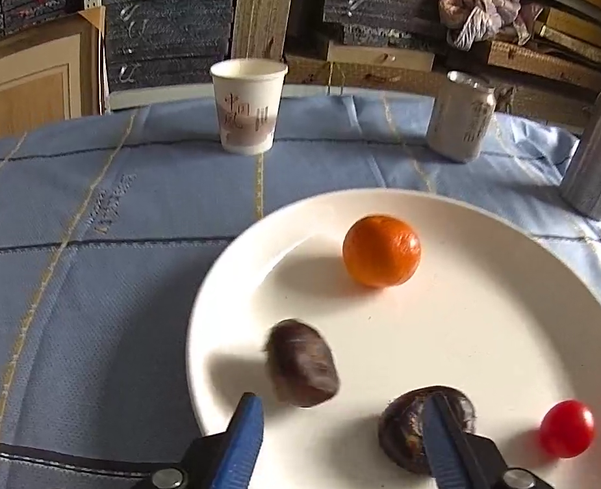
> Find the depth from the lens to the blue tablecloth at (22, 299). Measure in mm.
I'd estimate 229mm.
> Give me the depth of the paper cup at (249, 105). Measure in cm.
35.2cm or so.
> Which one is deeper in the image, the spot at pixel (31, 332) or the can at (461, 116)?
It's the can at (461, 116).
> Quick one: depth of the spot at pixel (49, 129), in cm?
The spot at pixel (49, 129) sits about 43.7cm away.
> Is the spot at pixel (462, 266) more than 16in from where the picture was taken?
no
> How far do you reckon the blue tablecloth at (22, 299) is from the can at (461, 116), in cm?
Just about 42.6cm.
